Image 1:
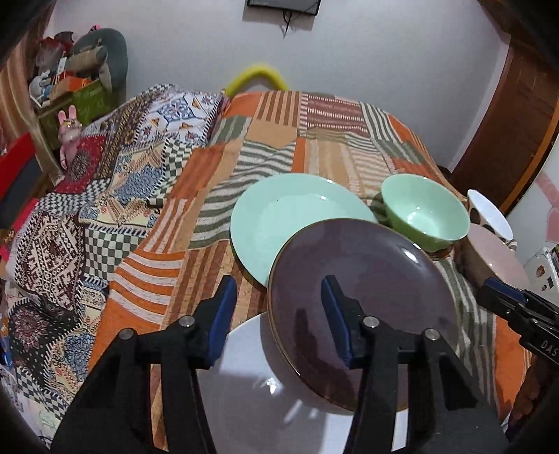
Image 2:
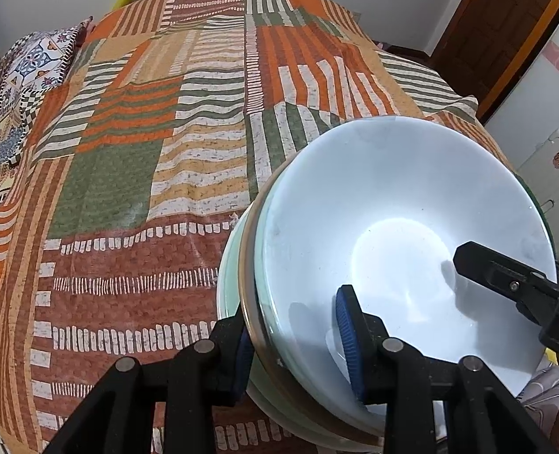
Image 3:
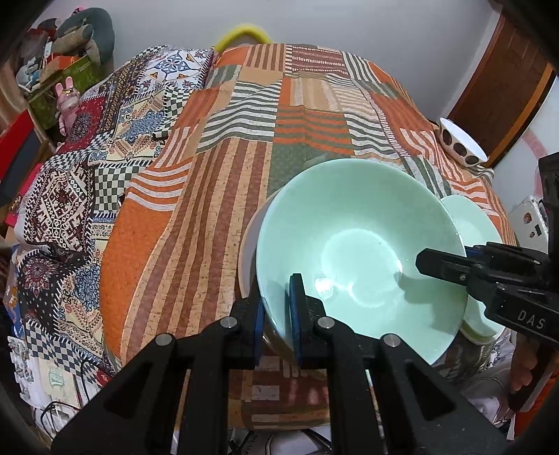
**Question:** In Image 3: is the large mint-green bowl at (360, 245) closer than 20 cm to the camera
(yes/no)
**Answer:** Yes.

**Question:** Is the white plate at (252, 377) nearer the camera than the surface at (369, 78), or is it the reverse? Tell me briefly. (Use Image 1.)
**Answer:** The closer one is the white plate at (252, 377).

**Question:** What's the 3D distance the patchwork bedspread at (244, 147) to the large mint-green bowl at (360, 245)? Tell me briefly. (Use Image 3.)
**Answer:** Somewhere around 18.4 cm.

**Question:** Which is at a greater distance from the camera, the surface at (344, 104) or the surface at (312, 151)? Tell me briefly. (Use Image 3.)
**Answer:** Looks like the surface at (344, 104).

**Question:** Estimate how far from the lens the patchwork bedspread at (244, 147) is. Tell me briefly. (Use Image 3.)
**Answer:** It's 25.7 cm away.

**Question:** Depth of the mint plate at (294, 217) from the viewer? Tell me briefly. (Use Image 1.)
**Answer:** Maybe 26.3 cm.

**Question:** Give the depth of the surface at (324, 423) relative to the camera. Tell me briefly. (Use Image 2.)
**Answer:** 7.4 cm, roughly.

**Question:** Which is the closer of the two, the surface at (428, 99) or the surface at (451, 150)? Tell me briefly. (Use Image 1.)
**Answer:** The surface at (428, 99) is nearer the lens.

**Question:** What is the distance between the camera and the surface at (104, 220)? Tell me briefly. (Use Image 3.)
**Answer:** The camera is 33.0 cm from the surface at (104, 220).

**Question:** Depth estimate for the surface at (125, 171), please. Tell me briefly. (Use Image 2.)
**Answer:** Its depth is about 21.3 cm.

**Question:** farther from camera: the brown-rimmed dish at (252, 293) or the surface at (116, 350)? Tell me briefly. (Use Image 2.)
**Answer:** Probably the surface at (116, 350).

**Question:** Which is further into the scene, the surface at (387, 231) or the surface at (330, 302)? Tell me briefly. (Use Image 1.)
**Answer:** The surface at (387, 231) lies farther out.

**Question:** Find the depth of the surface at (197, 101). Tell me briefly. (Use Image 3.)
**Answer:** 39.9 cm.

